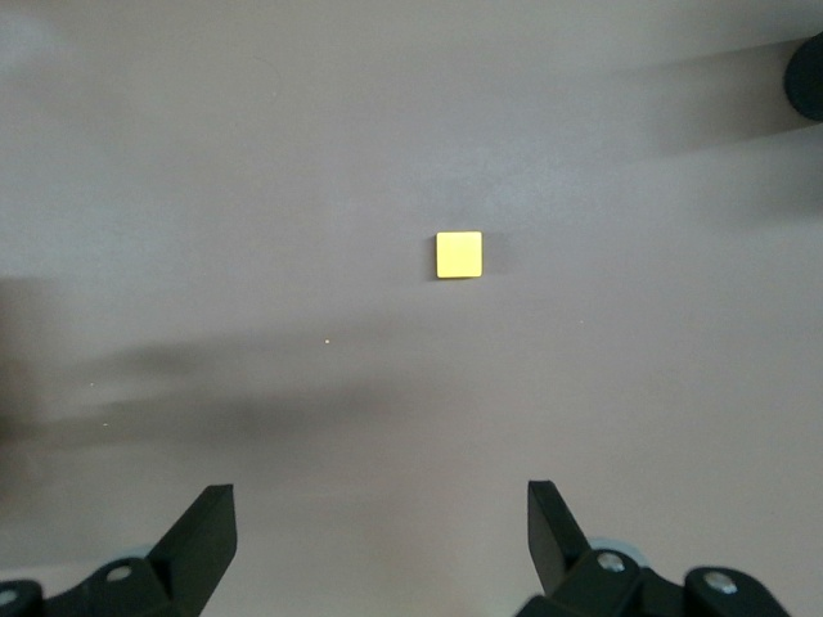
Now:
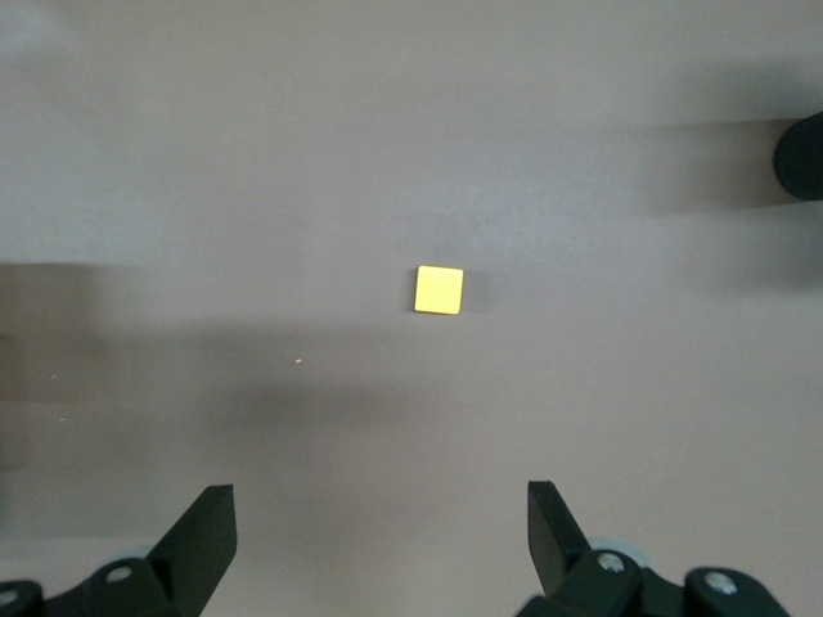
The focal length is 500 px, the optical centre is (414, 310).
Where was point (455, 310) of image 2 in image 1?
[478, 273]
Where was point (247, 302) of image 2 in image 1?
[270, 290]
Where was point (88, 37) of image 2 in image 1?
[81, 44]
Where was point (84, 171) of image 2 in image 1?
[94, 178]
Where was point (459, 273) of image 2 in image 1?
[478, 235]
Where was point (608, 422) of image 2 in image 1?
[640, 367]
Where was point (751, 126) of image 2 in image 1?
[758, 52]
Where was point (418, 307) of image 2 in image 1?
[440, 274]
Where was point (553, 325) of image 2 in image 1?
[576, 278]
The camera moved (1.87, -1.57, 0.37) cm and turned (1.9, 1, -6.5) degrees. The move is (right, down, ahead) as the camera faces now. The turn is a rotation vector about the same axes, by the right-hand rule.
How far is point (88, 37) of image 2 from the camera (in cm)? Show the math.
Same point in image 1: (81, 44)
Lens distortion: small
Corrected for the turn = (81, 44) rotated by (-1.9, -1, 6.5) degrees = (106, 26)
Parallax in x = 106 - 88 = 18 px
Pixels from centre = 106 - 414 = -308 px
Depth = (focal length * move right - pixels from centre * move ahead) / parallax = (500 * 1.87 - (-308) * 0.37) / 18 = (935 - (-113.96)) / 18 = 1048.96 / 18 = 58.3 cm
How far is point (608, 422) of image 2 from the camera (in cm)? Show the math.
Same point in image 1: (640, 367)
Lens distortion: small
Corrected for the turn = (640, 367) rotated by (-1.9, -1, 6.5) degrees = (622, 408)
Parallax in x = 622 - 608 = 14 px
Pixels from centre = 622 - 414 = 208 px
Depth = (focal length * move right - pixels from centre * move ahead) / parallax = (500 * 1.87 - 208 * 0.37) / 14 = (935 - 76.96) / 14 = 858.04 / 14 = 61.3 cm
